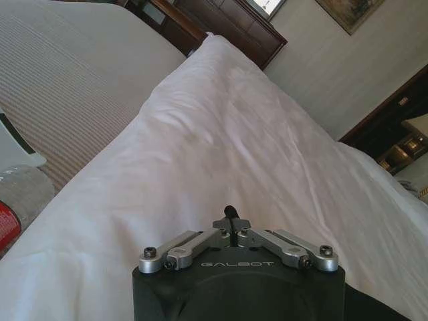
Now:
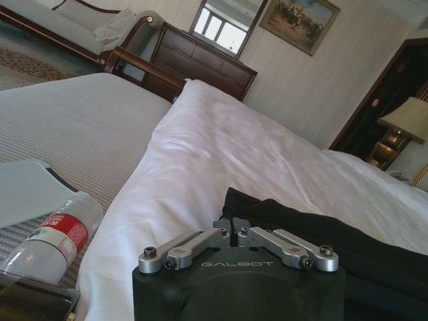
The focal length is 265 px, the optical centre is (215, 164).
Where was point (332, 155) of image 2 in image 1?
[347, 152]
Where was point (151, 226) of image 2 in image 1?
[84, 269]
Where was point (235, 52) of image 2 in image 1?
[268, 13]
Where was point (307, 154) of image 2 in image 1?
[324, 148]
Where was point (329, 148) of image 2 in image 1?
[341, 138]
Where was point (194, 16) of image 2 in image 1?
out of view
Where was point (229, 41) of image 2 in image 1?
[264, 1]
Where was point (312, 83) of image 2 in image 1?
[342, 66]
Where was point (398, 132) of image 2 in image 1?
[420, 138]
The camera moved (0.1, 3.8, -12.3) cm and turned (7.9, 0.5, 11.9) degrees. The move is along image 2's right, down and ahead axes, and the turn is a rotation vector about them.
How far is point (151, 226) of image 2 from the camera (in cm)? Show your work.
In image 1: (84, 269)
Lens distortion: small
Without the rotation = (84, 269) rotated by (-7.9, -0.5, -11.9) degrees = (101, 342)
Parallax in y = 342 − 226 = 116 px
Pixels from centre = 342 − 164 = 178 px
Depth = (focal length × move down − pixels from centre × move ahead) ÷ parallax = (265 × 3.8 − 178 × (-12.3)) ÷ 116 = (1007 − (-2189.4)) ÷ 116 = 3196.4 ÷ 116 = 27.6 cm
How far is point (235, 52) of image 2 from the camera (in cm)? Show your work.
In image 1: (268, 13)
Lens distortion: small
Without the rotation = (268, 13) rotated by (-7.9, -0.5, -11.9) degrees = (236, 51)
Parallax in x = 236 − 235 = 1 px, too small to triangulate
Depth by eye ≈ 333.5 cm
